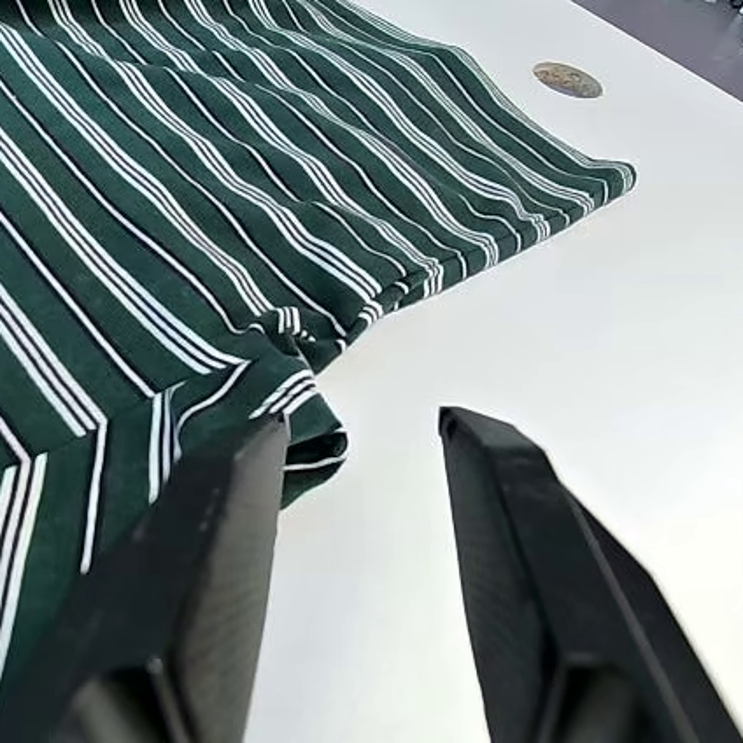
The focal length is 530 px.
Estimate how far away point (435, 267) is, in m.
0.227
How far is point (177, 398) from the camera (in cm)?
16.5
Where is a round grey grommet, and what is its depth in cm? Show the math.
Position in the image: (566, 81)
Edges: (533, 70), (601, 89)
Size in pixels = sqrt((601 - 533)^2 + (89 - 70)^2) = 71 px
Real size: about 4.9 cm
Depth = focal length * real size / size in pixels = 530 * 4.9 / 71 = 36.6 cm
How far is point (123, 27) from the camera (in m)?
0.311
